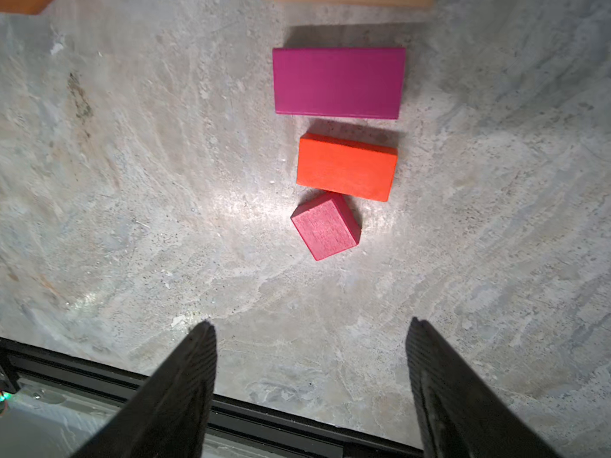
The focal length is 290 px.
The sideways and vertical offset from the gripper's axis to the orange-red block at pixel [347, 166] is 2.0 cm right and 3.2 cm up.
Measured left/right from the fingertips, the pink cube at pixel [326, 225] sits 1.1 cm right.
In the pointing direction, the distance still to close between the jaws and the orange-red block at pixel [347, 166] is 8.0 cm.
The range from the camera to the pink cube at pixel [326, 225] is 16.7 cm.
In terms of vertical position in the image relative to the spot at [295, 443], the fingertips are further up.
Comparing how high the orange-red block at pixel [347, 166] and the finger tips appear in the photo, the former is higher.
